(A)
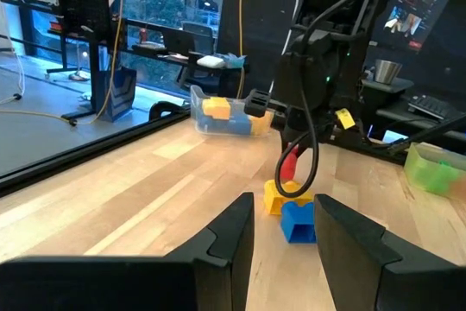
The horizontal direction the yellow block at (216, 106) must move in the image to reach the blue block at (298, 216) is right.
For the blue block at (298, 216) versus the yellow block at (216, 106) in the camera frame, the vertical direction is down.
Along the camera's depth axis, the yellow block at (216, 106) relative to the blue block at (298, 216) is farther.
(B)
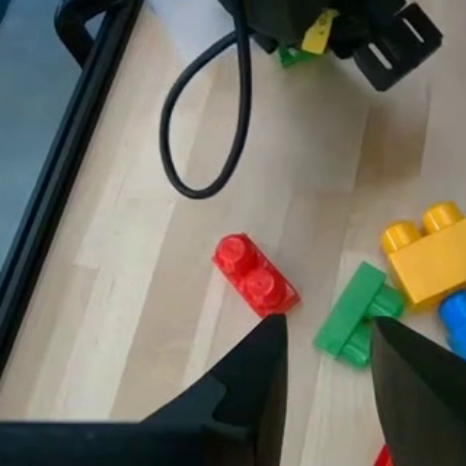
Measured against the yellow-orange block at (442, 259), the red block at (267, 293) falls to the left in the image.
